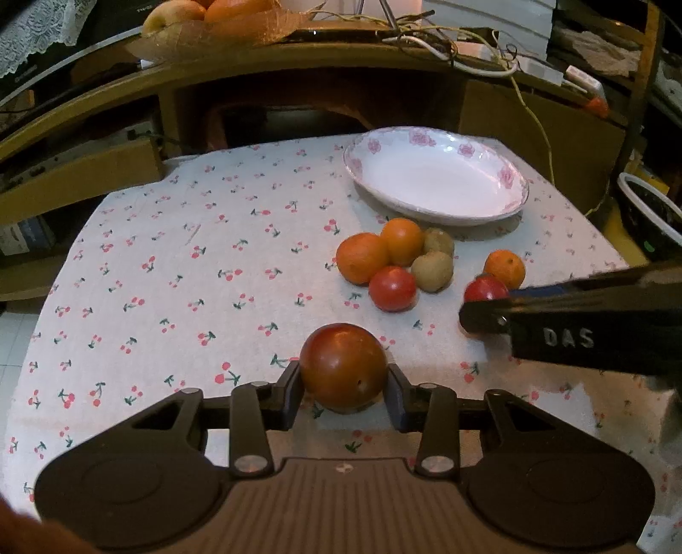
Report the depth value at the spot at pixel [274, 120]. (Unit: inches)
The spot at pixel [274, 120] sits about 17.1 inches away.
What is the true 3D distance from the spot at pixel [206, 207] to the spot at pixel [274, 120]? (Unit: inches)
They're about 9.6 inches apart.
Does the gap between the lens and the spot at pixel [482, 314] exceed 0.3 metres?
no
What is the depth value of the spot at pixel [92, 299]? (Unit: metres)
0.198 metres or so.
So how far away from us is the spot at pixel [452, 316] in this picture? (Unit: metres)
Its depth is about 0.201 metres.
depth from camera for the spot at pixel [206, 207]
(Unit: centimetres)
Somewhere near 27.7 centimetres.
